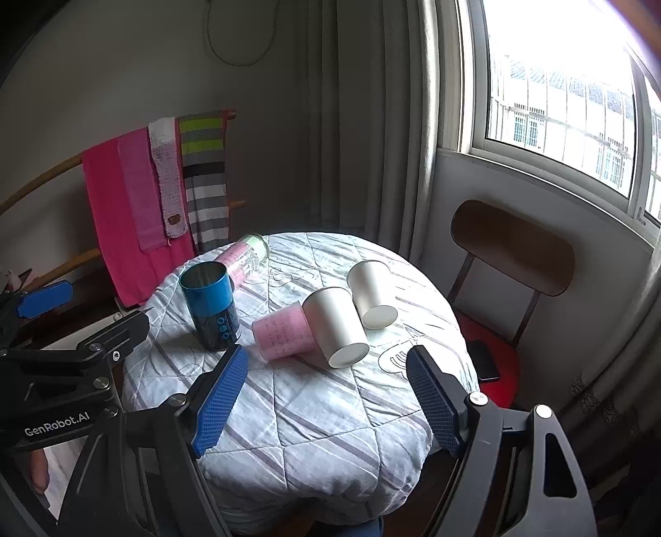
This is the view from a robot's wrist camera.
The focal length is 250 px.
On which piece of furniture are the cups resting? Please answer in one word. Table
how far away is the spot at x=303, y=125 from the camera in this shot 137.2cm
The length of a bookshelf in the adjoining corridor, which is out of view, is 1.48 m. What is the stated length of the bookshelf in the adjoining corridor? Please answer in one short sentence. The bookshelf is stated to be 1.48 m long.
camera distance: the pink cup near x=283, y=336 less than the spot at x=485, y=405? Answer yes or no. No
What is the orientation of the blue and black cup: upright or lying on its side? Upright
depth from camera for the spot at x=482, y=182 69.2cm
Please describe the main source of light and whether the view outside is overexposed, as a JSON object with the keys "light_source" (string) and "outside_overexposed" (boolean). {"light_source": "window", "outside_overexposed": true}
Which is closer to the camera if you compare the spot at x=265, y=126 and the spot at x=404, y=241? The spot at x=404, y=241
